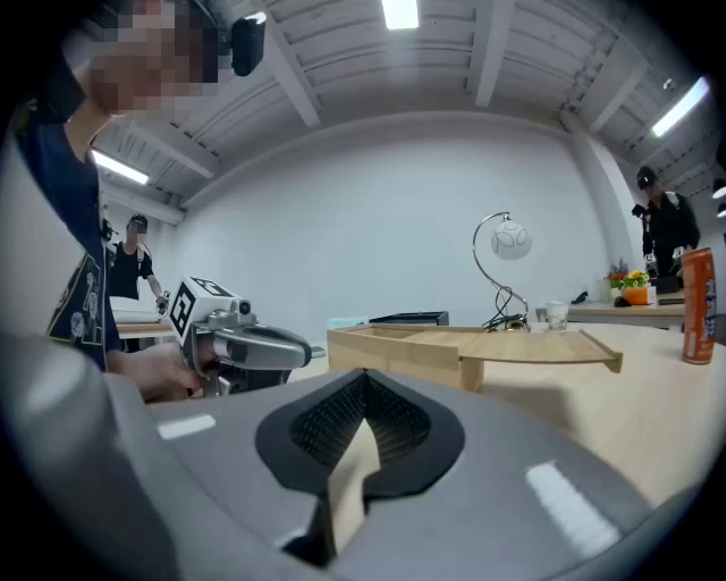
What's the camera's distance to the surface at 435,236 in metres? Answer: 1.17 m
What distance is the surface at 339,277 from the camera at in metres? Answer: 1.29 m
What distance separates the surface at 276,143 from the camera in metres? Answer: 1.57 m
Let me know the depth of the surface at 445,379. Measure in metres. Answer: 0.14 m
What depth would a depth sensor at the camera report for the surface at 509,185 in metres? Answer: 1.07 m
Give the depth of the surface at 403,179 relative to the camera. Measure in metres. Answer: 1.26 m
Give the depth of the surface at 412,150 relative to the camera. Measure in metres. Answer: 1.28 m
